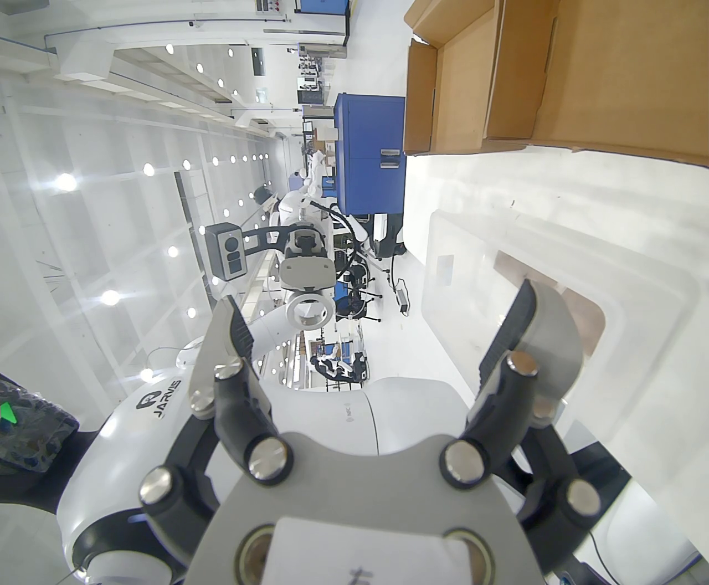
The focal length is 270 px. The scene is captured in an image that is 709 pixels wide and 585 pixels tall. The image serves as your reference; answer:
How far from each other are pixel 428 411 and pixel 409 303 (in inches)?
95.99

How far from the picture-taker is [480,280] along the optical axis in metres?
0.459

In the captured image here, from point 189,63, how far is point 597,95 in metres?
7.064

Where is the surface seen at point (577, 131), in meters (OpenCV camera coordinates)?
(0.225, -0.154, 0.270)

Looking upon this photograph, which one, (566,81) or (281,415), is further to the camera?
(281,415)

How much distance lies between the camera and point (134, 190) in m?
4.070

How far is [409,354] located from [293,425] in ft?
8.264

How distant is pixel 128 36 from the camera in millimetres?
3259

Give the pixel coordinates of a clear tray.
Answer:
[437,267]

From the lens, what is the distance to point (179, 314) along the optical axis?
4974 millimetres

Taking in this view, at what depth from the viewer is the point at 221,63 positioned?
6.030 meters

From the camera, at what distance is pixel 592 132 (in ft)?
0.833

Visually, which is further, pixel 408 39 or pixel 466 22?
pixel 408 39

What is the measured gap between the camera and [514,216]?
37.5cm

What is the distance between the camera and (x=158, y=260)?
14.818 feet

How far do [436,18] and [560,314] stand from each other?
0.588m

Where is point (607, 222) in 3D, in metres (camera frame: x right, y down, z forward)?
(0.241, -0.053, 0.255)
